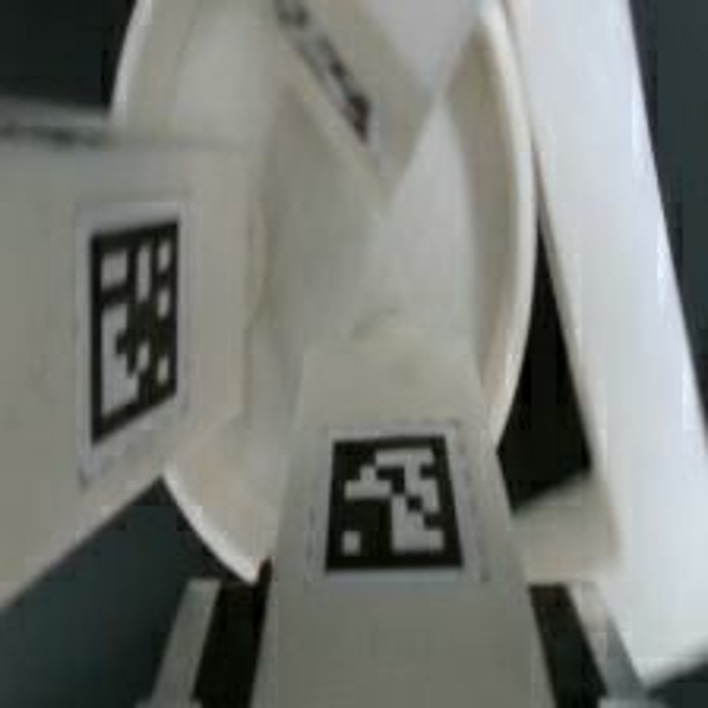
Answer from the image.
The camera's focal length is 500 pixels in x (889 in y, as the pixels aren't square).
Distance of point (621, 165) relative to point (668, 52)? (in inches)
1.4 inches
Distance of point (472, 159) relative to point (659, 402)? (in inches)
2.1 inches
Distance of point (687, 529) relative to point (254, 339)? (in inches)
4.5 inches
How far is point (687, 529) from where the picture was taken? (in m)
0.112 metres
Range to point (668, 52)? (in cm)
12.2 centimetres
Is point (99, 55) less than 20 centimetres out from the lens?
yes
